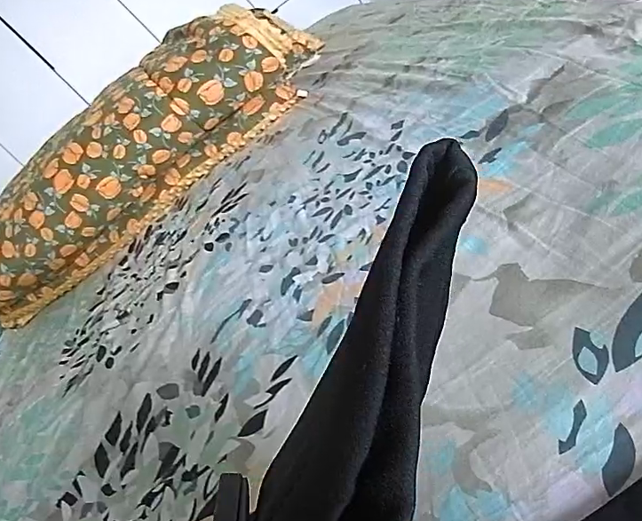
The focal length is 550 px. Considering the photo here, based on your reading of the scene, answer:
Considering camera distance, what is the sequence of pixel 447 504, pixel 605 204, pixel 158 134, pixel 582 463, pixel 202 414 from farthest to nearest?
pixel 158 134 → pixel 202 414 → pixel 605 204 → pixel 447 504 → pixel 582 463

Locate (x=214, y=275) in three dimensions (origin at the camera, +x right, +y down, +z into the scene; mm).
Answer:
(-140, 19, 716)

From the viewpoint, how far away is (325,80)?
3.449 feet

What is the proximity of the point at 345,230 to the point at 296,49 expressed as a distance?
2.543 ft

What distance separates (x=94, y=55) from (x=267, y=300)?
192.9 centimetres

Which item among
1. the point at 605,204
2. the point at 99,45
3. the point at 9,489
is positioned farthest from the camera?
the point at 99,45

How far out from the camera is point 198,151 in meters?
1.090

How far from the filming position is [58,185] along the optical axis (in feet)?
3.447

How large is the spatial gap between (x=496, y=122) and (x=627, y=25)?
0.717ft

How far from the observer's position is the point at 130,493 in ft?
1.625

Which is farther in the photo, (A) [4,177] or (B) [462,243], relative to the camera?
(A) [4,177]

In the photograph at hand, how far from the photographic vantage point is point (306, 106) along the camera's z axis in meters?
0.999

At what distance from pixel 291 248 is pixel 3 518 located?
0.564 metres

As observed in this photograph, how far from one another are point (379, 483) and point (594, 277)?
0.988ft

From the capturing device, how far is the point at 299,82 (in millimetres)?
1172

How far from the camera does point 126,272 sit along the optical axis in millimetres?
1032

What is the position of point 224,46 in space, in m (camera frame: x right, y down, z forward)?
(-0.176, -0.424, 1.003)

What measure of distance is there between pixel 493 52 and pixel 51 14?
6.426ft

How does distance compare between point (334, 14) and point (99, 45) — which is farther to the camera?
point (99, 45)

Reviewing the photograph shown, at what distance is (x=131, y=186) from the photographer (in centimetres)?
108.8

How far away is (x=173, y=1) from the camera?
205.1 cm

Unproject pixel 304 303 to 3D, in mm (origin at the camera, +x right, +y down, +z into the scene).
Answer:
(-17, 42, 538)

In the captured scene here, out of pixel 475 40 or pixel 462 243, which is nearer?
pixel 462 243
